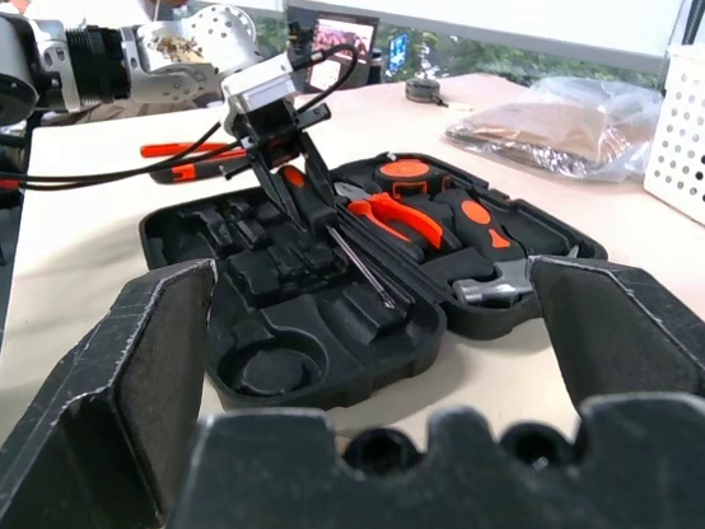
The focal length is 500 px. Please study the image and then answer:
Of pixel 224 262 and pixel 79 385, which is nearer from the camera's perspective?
pixel 79 385

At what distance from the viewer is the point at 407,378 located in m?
0.29

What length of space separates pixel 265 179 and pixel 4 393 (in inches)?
8.72

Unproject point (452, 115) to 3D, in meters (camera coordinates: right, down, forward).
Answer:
(0.154, -0.233, 0.781)

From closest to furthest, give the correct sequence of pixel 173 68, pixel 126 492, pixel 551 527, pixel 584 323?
1. pixel 551 527
2. pixel 126 492
3. pixel 584 323
4. pixel 173 68

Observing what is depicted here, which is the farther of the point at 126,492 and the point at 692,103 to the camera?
the point at 692,103

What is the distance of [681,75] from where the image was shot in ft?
1.44

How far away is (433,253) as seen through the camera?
0.38 m

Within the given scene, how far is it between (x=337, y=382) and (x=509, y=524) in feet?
0.75

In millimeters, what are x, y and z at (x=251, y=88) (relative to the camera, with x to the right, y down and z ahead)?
(-72, -126, 355)

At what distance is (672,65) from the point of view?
44.7 cm

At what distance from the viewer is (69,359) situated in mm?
61

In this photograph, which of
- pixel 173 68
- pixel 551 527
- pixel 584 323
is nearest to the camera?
pixel 551 527

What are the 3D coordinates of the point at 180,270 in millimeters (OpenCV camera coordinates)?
(-30, 1, 87)

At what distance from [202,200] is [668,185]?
0.42 m

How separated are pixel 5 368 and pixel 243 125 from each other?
227 millimetres

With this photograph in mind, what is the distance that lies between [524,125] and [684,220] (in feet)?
0.69

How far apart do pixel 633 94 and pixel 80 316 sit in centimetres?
58.5

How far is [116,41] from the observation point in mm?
361

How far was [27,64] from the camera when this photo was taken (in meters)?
0.33

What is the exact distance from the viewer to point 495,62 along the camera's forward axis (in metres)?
0.98

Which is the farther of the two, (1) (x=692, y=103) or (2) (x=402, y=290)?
(1) (x=692, y=103)

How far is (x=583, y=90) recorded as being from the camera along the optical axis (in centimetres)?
62.8
